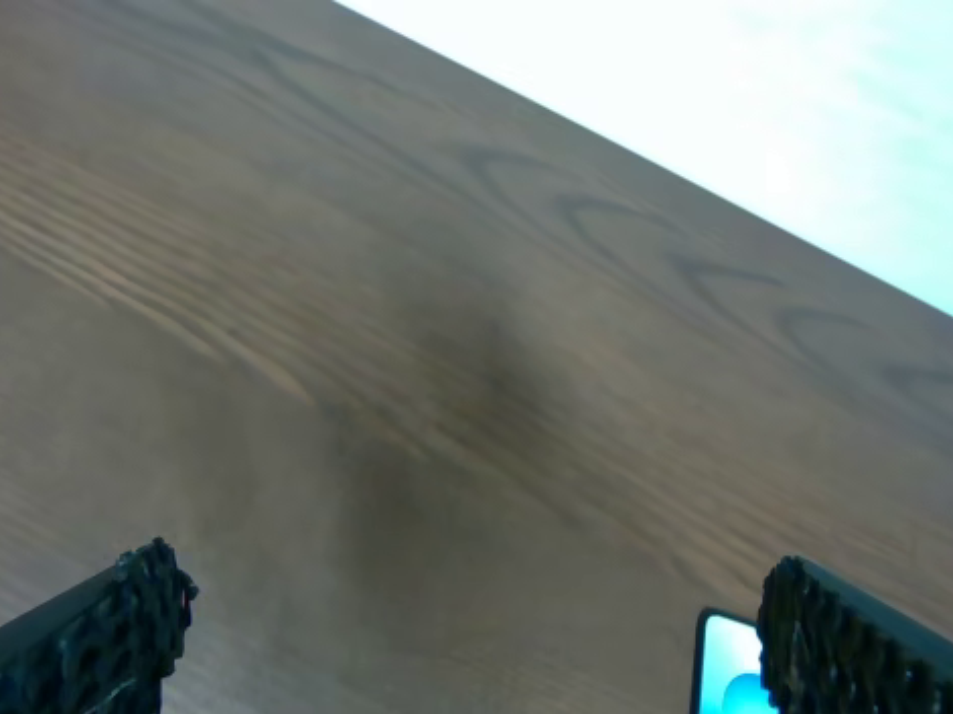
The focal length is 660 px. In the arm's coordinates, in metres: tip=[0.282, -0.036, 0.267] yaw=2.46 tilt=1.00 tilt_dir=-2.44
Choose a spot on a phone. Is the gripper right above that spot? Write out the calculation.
Phone: pixel (732, 700)
Going straight down, the gripper lands at: (307, 696)
Error right in the image ≈ 0.241 m
Error up in the image ≈ 0.003 m
Image right, in the arm's axes = (cos(yaw), sin(yaw)) = (cos(2.46), sin(2.46)) = (-0.777, 0.630)
Image up, in the arm's axes = (-sin(yaw), cos(yaw)) = (-0.630, -0.777)
Move = error right × image right + error up × image up = 0.241 × (-0.777, 0.630) + 0.003 × (-0.630, -0.777) = (-0.189, 0.149) m
Goal = tip + move = (0.282, -0.036) + (-0.189, 0.149) = (0.093, 0.113) m
Length of the move = √((-0.189)² + 0.149²) = 0.241 m
Lined up (within 0.02 m)? 0.241 ≥ 0.02, so no
